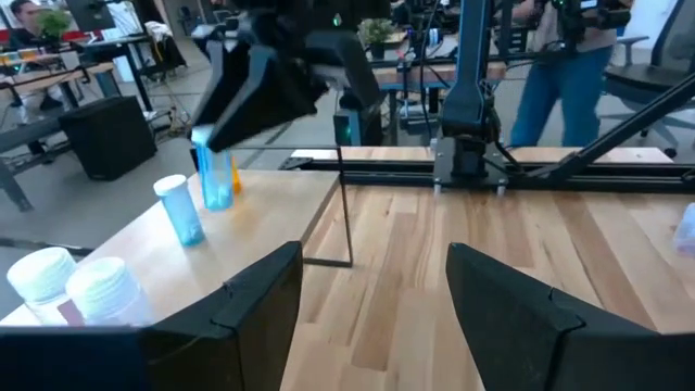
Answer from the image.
Starting from the centre of the picture, which direction leads away from the bluish bottle at (213, 162), left or right?
=> right
Which direction, as seen by the camera, would carry the white cap at (39, 273) away from the bluish bottle at (213, 162) rather than toward it: left or right?
=> left
Treated as a south-up map, would the white cap at (39, 273) lie to the north of the bluish bottle at (213, 162)?
=> yes
